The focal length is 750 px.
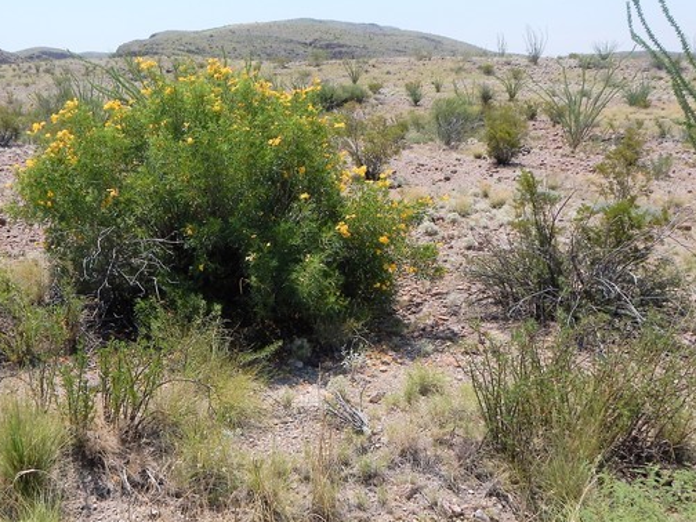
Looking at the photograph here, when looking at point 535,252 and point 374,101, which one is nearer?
point 535,252

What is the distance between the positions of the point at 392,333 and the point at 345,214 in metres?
1.05

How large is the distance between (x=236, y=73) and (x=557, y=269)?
3693 millimetres

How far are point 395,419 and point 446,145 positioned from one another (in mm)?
10189

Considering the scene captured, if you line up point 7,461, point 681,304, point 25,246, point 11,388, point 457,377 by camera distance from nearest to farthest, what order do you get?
1. point 7,461
2. point 11,388
3. point 457,377
4. point 681,304
5. point 25,246

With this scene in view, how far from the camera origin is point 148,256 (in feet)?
19.2

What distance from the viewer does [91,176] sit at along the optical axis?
19.9 feet

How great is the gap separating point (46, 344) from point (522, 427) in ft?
11.0

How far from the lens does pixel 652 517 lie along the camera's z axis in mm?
3280

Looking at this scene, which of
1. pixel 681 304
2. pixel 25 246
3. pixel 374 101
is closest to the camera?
pixel 681 304

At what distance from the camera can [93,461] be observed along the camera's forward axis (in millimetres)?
4027

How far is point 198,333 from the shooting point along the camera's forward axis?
17.3ft

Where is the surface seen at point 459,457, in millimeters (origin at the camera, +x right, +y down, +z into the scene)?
(609, 1091, 4373)

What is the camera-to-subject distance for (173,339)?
5.14m

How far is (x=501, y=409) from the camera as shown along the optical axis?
4.31 m

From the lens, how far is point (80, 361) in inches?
165

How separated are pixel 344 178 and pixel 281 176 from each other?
68 centimetres

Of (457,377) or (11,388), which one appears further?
(457,377)

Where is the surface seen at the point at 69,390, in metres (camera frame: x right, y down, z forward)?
(-1.53, 0.71, 4.05)

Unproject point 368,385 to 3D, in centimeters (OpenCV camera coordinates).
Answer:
(13, 87, 536)

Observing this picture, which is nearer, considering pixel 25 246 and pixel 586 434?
pixel 586 434

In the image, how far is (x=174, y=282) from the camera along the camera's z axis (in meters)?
5.86

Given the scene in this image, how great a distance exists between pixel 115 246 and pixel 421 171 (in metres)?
6.74
